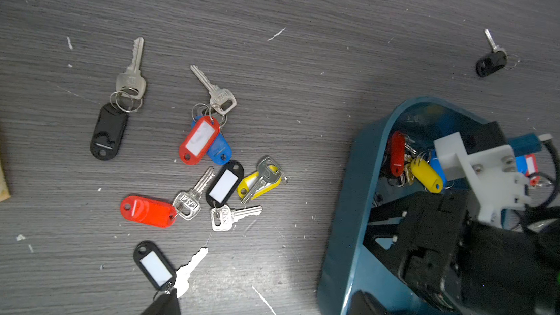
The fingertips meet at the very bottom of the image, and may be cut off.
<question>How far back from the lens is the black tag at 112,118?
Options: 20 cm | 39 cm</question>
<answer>20 cm</answer>
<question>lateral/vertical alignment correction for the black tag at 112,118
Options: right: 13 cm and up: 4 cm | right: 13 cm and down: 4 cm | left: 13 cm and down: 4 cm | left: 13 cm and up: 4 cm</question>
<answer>left: 13 cm and up: 4 cm</answer>
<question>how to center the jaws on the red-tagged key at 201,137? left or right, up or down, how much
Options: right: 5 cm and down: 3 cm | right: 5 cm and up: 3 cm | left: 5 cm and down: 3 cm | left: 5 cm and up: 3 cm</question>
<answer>left: 5 cm and up: 3 cm</answer>
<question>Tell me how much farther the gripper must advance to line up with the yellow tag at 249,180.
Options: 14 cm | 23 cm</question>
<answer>14 cm</answer>
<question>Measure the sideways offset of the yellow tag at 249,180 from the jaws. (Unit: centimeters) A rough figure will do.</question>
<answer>left: 1 cm</answer>
